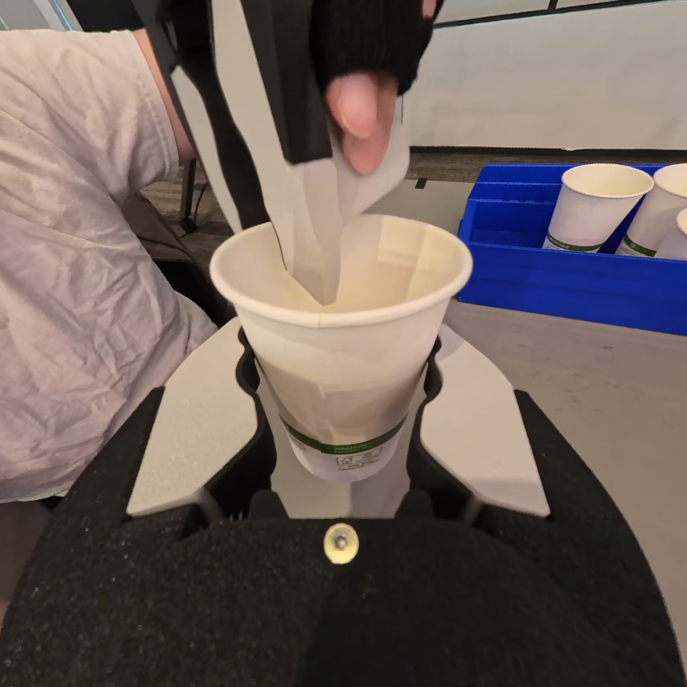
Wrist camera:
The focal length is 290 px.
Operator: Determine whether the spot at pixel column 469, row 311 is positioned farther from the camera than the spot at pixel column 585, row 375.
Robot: yes
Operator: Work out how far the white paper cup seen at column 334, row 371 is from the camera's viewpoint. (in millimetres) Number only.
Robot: 87
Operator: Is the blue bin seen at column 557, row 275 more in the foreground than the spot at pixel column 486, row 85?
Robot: yes
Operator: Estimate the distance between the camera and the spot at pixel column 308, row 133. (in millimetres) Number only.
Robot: 77
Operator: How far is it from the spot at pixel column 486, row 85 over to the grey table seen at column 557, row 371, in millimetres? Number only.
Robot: 2683
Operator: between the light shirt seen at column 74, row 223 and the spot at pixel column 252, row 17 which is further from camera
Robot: light shirt seen at column 74, row 223
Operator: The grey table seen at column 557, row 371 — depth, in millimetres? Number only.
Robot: 323
